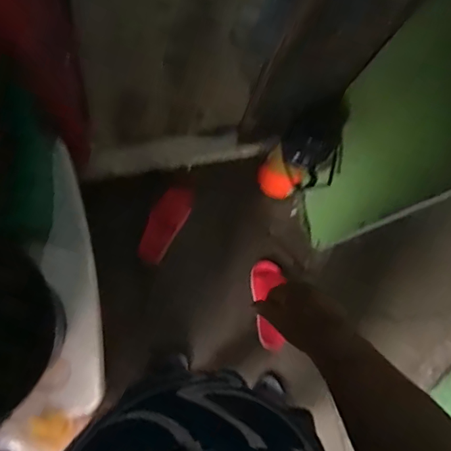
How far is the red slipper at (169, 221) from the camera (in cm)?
148.0
